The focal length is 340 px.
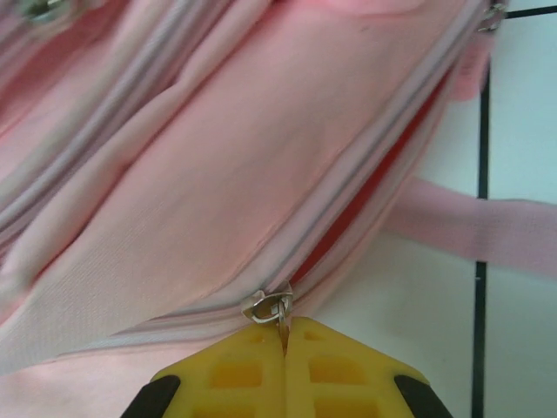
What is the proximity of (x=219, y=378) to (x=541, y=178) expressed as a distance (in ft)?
0.455

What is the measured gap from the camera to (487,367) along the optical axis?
0.395ft

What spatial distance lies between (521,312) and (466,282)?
0.064ft

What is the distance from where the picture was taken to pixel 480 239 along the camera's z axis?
0.133m

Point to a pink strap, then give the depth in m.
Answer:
(487, 228), 0.134 m

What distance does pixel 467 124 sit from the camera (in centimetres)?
14.9

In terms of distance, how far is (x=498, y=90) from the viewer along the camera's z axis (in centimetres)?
14.9

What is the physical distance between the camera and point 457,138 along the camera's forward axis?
14.8 cm

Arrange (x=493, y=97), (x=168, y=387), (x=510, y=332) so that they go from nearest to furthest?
(x=168, y=387) < (x=510, y=332) < (x=493, y=97)

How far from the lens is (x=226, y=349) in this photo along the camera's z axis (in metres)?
0.074

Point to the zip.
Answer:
(365, 196)

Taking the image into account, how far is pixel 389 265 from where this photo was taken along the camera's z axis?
0.142 meters

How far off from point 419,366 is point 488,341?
2.6 cm

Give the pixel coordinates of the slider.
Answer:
[265, 306]

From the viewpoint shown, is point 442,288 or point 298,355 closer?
point 298,355

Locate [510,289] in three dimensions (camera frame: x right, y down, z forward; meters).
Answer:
(0.085, 0.028, 0.125)

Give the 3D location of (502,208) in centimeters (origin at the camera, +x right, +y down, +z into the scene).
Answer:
(8.8, -0.2, 13.4)

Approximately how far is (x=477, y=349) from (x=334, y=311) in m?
0.053

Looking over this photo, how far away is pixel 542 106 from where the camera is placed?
0.140m
